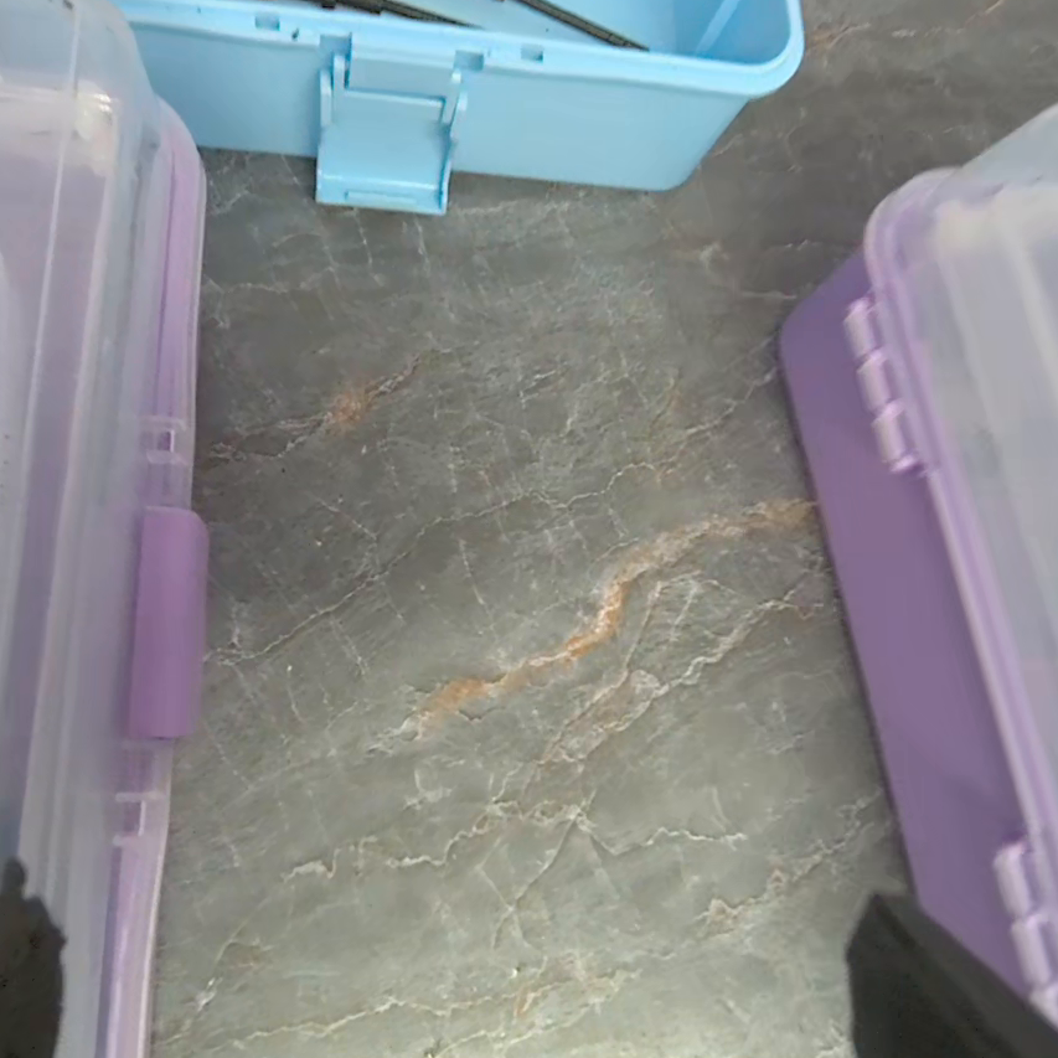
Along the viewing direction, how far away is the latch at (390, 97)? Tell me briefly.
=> The scene depth at the latch at (390, 97) is 272 millimeters.
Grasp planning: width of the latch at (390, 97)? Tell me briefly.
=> The estimated width of the latch at (390, 97) is 46 millimeters.
